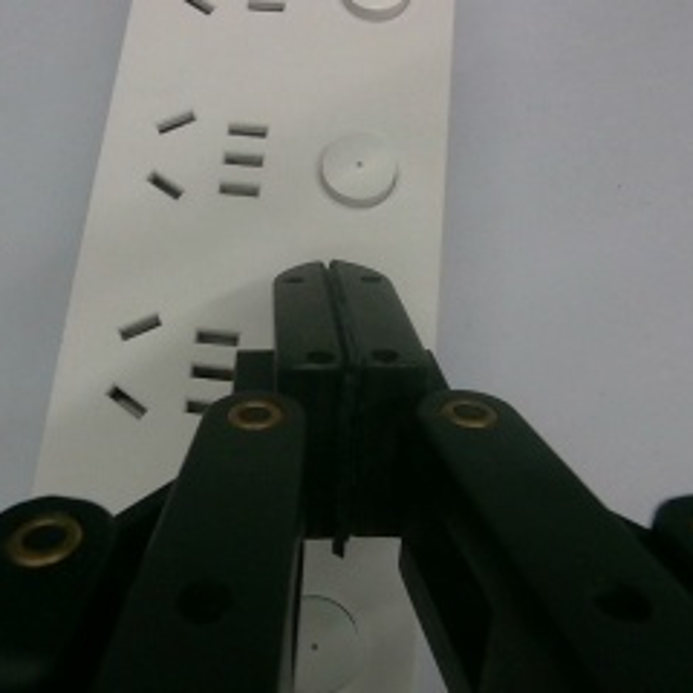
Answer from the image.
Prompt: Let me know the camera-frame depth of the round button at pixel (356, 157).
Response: 11.8 cm

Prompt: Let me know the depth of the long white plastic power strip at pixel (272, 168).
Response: 11.9 cm

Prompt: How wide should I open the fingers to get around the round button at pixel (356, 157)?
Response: 1.4 cm

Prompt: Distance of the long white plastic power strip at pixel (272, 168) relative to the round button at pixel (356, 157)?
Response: 1.6 cm

